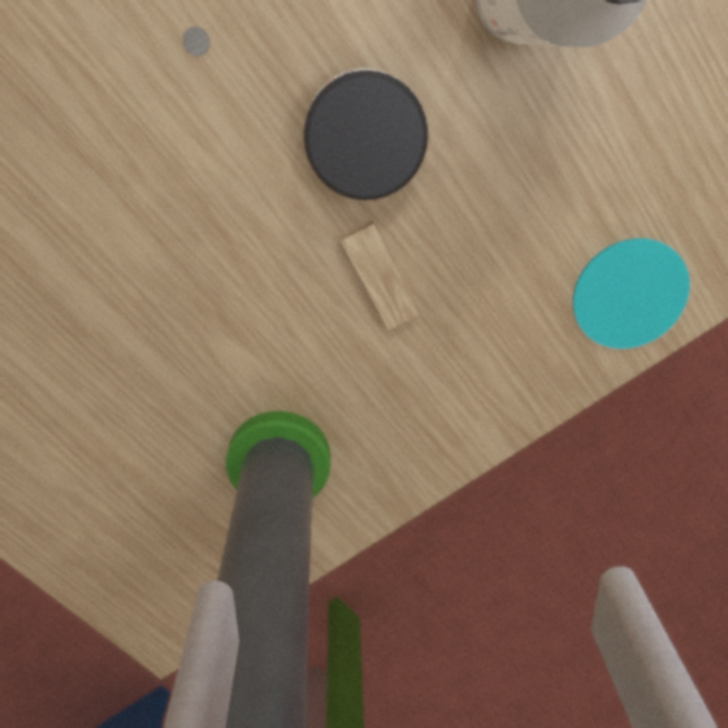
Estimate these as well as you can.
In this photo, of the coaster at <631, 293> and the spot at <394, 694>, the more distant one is the spot at <394, 694>.
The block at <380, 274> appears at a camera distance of 533mm.
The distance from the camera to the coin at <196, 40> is 471mm.
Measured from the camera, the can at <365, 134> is 469mm away.
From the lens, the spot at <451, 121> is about 501mm away.
